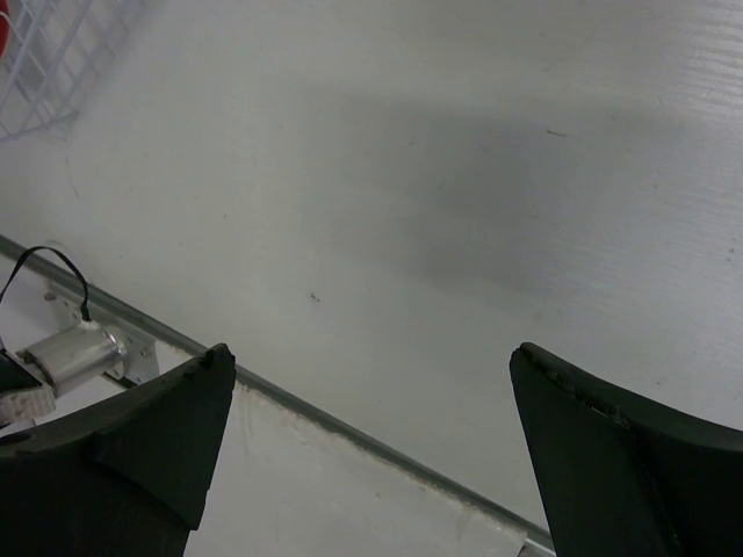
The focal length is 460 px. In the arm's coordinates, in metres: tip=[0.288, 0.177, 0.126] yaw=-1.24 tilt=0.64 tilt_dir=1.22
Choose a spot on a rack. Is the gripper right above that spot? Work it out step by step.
Rack: pixel (63, 43)
Spot straight below the gripper: (495, 228)
Gap right in the picture ≈ -0.355 m
Gap up in the picture ≈ 0.102 m
Picture right, in the arm's axes = (cos(yaw), sin(yaw)) = (cos(-1.24), sin(-1.24)) = (0.325, -0.946)
Picture up, in the arm's axes = (-sin(yaw), cos(yaw)) = (0.946, 0.325)
Move = gap right × picture right + gap up × picture up = -0.355 × (0.325, -0.946) + 0.102 × (0.946, 0.325) = (-0.019, 0.369) m
Target = tip + move = (0.288, 0.177) + (-0.019, 0.369) = (0.269, 0.546) m
Length of the move = √((-0.019)² + 0.369²) = 0.369 m
Lined up (within 0.02 m)? 0.369 ≥ 0.02, so no
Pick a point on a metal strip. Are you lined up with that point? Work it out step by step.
Metal strip: pixel (153, 330)
Spot straight below the gripper: (495, 228)
Gap right in the picture ≈ -0.346 m
Gap up in the picture ≈ -0.168 m
Picture right, in the arm's axes = (cos(yaw), sin(yaw)) = (cos(-1.24), sin(-1.24)) = (0.325, -0.946)
Picture up, in the arm's axes = (-sin(yaw), cos(yaw)) = (0.946, 0.325)
Move = gap right × picture right + gap up × picture up = -0.346 × (0.325, -0.946) + (-0.168) × (0.946, 0.325) = (-0.271, 0.273) m
Target = tip + move = (0.288, 0.177) + (-0.271, 0.273) = (0.017, 0.450) m
Length of the move = √((-0.271)² + 0.273²) = 0.385 m
Lined up (within 0.02 m)? 0.385 ≥ 0.02, so no
